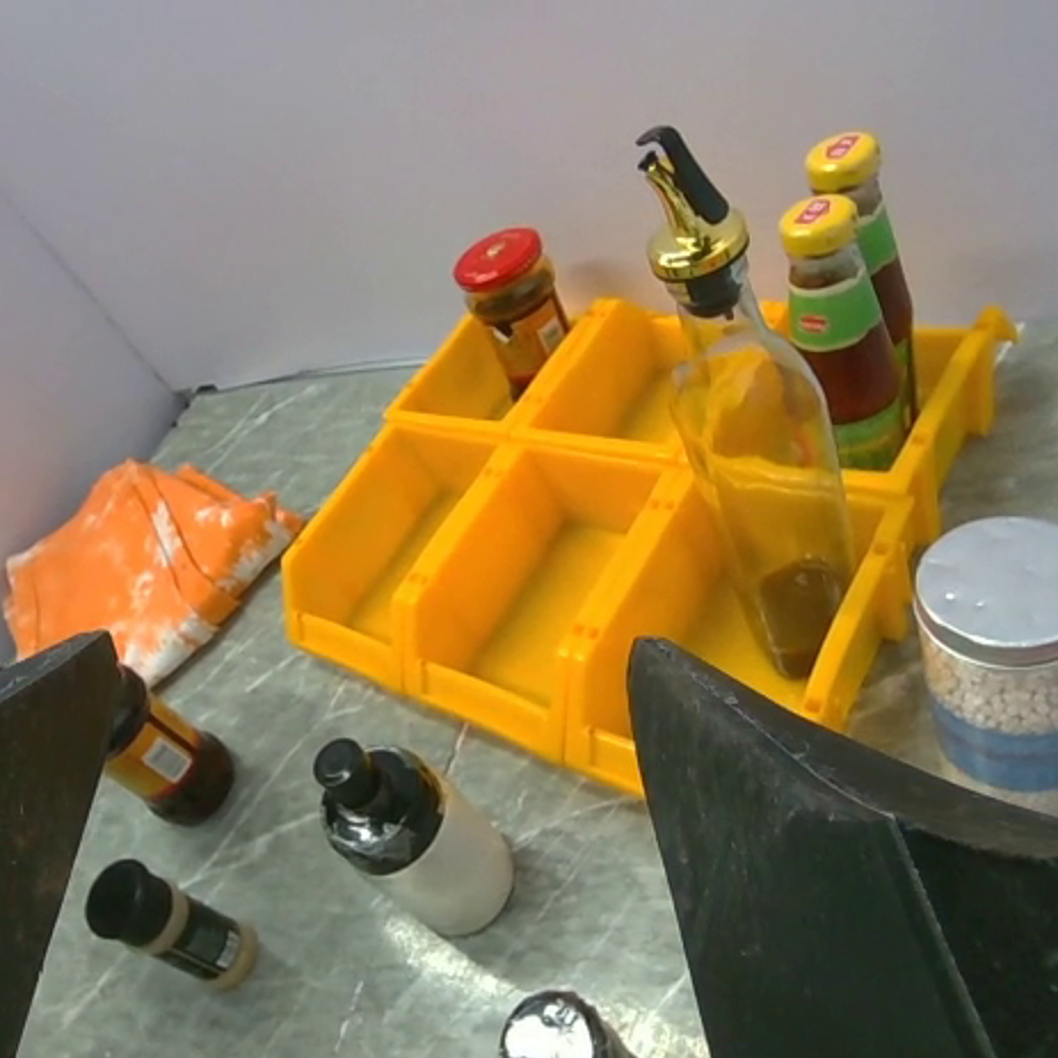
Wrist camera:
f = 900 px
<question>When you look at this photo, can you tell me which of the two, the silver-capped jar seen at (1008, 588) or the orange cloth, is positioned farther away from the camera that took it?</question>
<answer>The orange cloth</answer>
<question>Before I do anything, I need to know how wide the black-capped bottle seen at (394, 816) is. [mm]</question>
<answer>58 mm</answer>
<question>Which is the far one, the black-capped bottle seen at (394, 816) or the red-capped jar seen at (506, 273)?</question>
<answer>The red-capped jar</answer>
